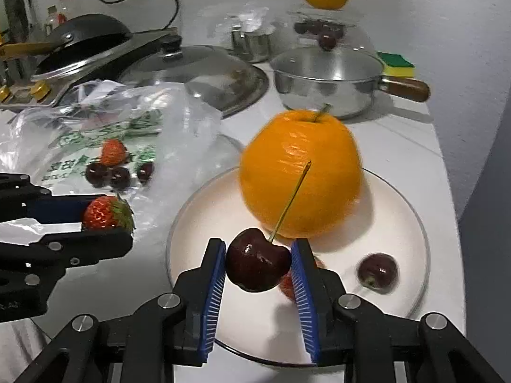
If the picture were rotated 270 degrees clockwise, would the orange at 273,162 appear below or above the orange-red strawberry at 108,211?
Above
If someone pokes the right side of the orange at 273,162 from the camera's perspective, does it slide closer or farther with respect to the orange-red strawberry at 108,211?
Closer
